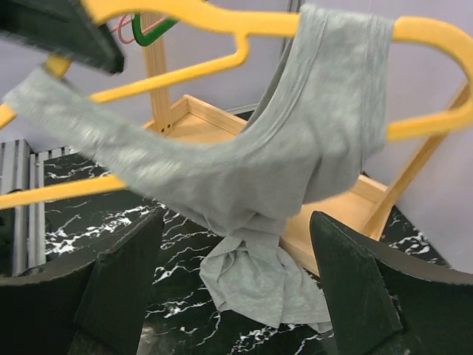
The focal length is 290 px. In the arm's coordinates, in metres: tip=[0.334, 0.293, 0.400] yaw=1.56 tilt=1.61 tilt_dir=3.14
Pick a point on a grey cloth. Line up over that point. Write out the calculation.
Grey cloth: pixel (318, 122)
Spot straight below the gripper: below the picture
Error right in the picture ≈ 0.049 m
Error up in the picture ≈ 0.064 m
Picture right, in the arm's axes = (cos(yaw), sin(yaw)) = (cos(1.56), sin(1.56)) = (0.011, 1.000)
Picture up, in the arm's axes = (-sin(yaw), cos(yaw)) = (-1.000, 0.011)
Move = error right × picture right + error up × picture up = 0.049 × (0.011, 1.000) + 0.064 × (-1.000, 0.011) = (-0.063, 0.050) m
New position = tip + move = (0.334, 0.293) + (-0.063, 0.050) = (0.271, 0.343) m
Length of the move = √((-0.063)² + 0.050²) = 0.080 m
Lined up already (within 0.02 m)? 0.080 ≥ 0.02, so no
